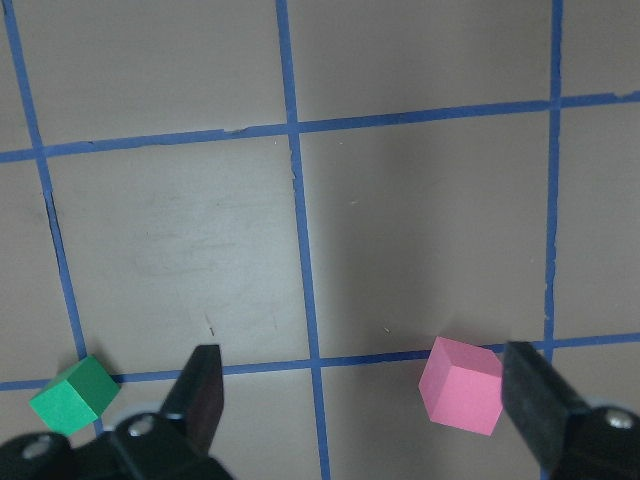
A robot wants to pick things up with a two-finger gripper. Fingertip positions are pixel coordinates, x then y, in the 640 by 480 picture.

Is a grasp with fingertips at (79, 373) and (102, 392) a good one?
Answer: No

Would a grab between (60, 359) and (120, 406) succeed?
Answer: Yes

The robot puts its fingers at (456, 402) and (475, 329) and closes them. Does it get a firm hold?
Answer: No

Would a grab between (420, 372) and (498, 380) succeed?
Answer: Yes

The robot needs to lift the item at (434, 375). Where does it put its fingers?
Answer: [[416, 380], [502, 401]]

